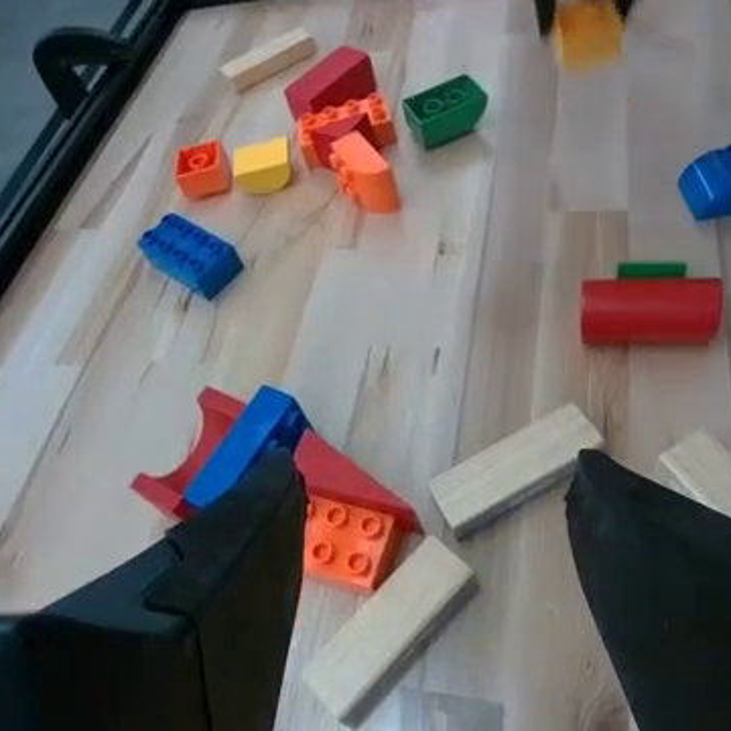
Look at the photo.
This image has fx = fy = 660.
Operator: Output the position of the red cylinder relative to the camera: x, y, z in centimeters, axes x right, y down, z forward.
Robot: (12.7, -2.9, 30.1)
